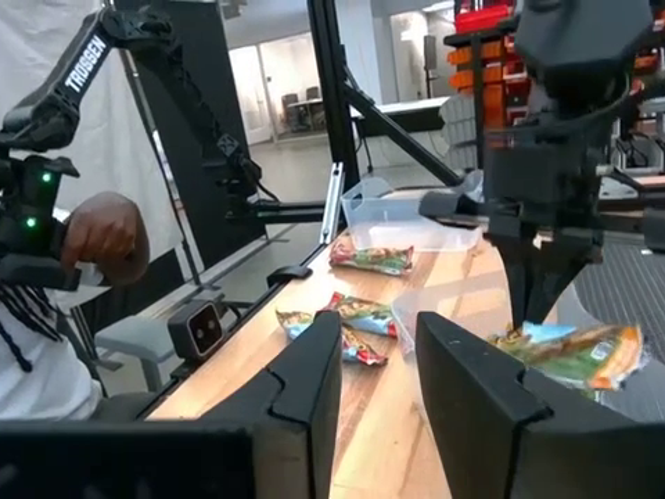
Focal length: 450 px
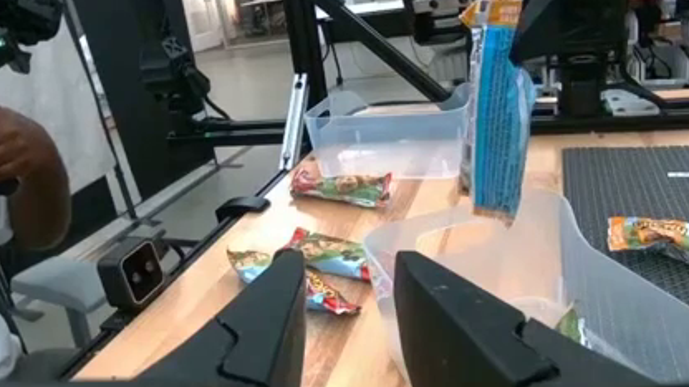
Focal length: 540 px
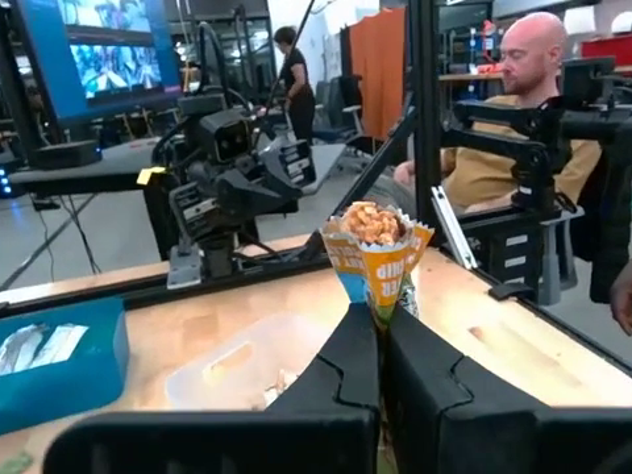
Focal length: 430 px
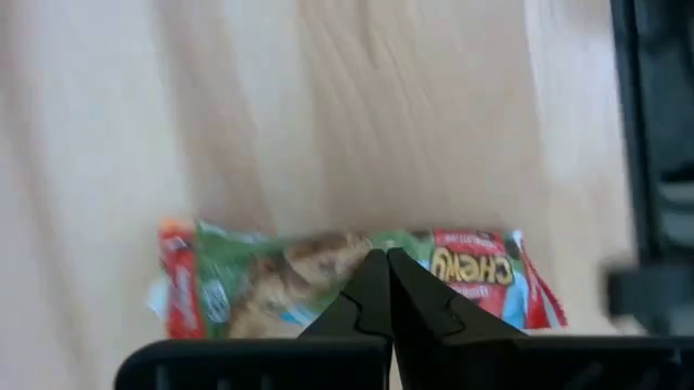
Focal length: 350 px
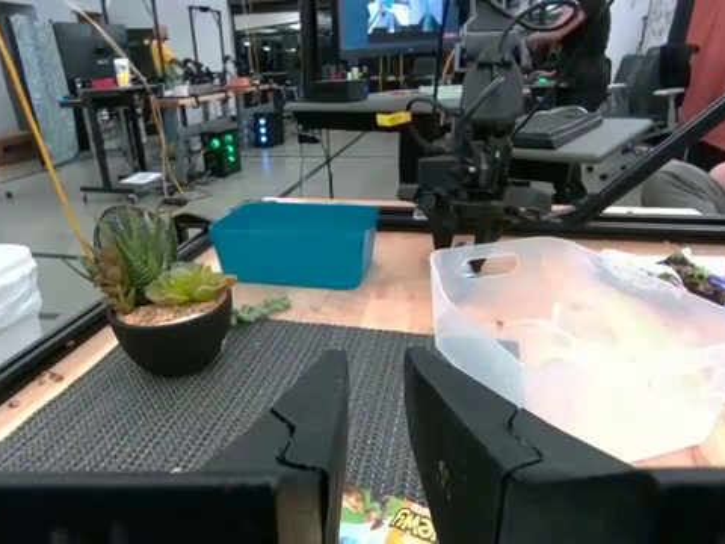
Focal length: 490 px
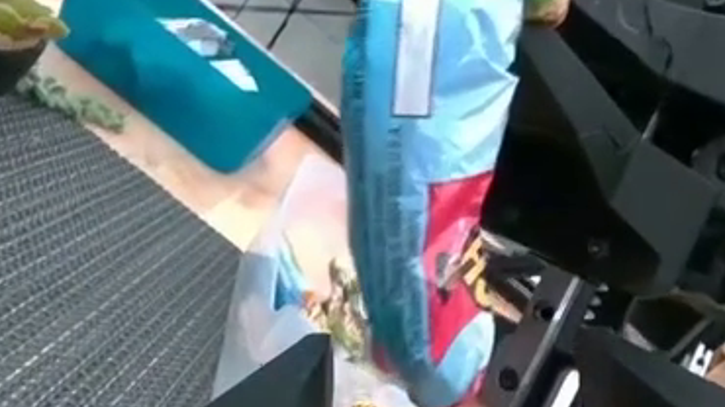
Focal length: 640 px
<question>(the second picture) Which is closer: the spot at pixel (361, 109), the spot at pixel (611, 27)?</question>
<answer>the spot at pixel (611, 27)</answer>
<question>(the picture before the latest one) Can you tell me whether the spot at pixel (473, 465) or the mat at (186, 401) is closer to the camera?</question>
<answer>the spot at pixel (473, 465)</answer>
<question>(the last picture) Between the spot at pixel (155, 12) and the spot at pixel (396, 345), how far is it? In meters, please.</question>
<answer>0.55 m</answer>
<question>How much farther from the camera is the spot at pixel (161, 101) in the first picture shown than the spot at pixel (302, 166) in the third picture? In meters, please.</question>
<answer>2.20 m</answer>
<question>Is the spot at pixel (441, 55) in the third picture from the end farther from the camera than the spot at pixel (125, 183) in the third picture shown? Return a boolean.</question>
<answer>false</answer>
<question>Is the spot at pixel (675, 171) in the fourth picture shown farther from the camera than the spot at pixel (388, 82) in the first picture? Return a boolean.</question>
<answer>false</answer>
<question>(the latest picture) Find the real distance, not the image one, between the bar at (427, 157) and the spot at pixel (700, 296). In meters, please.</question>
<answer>0.10 m</answer>
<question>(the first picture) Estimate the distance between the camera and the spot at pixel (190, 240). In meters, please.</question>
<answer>3.00 m</answer>
